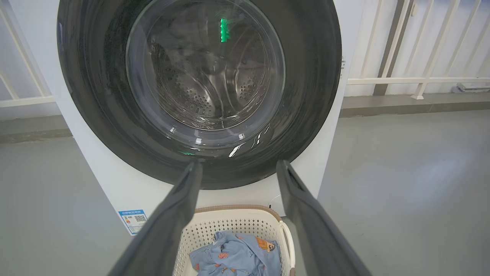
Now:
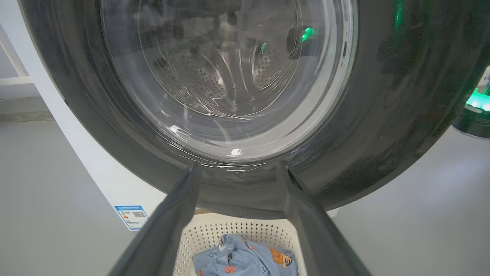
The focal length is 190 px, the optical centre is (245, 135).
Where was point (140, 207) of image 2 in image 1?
[141, 211]
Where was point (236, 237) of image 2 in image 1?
[227, 233]
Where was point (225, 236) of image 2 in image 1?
[217, 233]
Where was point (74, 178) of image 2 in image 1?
[73, 193]
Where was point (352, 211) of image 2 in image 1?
[329, 208]
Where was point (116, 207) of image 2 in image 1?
[120, 213]
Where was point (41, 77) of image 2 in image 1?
[67, 101]
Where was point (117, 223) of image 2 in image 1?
[118, 231]
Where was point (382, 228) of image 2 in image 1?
[354, 220]
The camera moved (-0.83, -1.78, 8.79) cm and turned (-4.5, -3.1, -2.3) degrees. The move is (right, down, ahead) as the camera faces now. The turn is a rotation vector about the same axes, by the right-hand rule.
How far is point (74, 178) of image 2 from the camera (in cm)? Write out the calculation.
Match in image 1: (73, 193)
Lens distortion: too large to triangulate
Depth: about 69.9 cm
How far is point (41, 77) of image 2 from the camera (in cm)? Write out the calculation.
Match in image 1: (67, 101)
Lens distortion: too large to triangulate
Depth: about 26.6 cm
